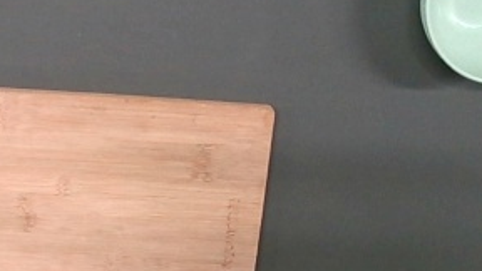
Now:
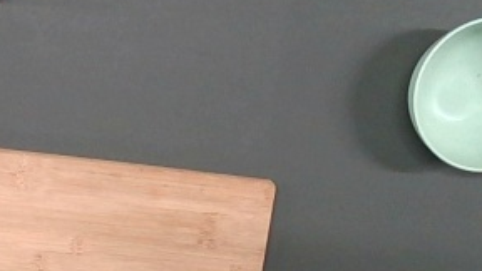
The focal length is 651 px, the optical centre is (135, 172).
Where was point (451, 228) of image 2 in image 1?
[469, 147]
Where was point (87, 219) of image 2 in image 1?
[73, 158]
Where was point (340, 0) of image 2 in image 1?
out of view
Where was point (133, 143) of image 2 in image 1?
[116, 72]
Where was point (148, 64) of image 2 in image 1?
out of view
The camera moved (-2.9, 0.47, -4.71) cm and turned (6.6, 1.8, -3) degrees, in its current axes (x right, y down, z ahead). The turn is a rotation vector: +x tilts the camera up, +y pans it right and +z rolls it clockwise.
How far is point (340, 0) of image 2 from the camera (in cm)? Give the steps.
Match in image 1: out of view, so can't triangulate
Depth ≈ 59.5 cm
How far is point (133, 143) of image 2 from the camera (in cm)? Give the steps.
Match in image 1: (116, 72)
Lens distortion: small
Corrected for the turn = (116, 72) rotated by (-6.6, -1.8, 3) degrees = (99, 146)
Shift in x = 99 - 133 = -34 px
Pixels from centre = 99 - 135 = -36 px
Depth = (focal length * move right - pixels from centre * move ahead) / shift = (651 * (-2.9) - (-36) * (-4.71)) / (-34) = (-1887.9 - 169.56) / (-34) = -2057.46 / (-34) = 60.5 cm
